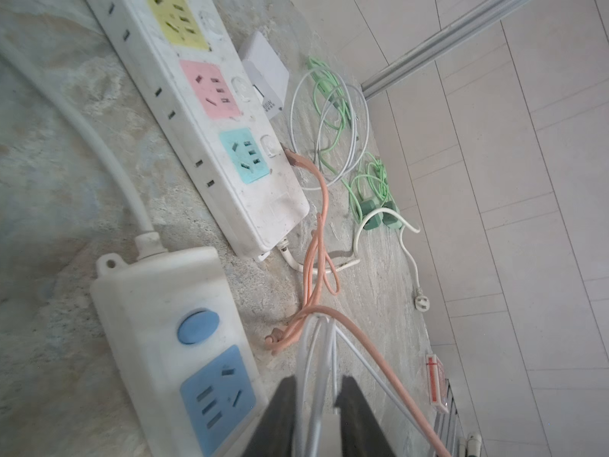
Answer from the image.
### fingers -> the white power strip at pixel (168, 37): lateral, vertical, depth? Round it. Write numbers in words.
left eight centimetres; up twelve centimetres; forward twelve centimetres

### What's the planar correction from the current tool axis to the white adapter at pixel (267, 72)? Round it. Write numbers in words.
left four centimetres; up eleven centimetres

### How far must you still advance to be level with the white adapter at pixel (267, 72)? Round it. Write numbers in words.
twenty-two centimetres

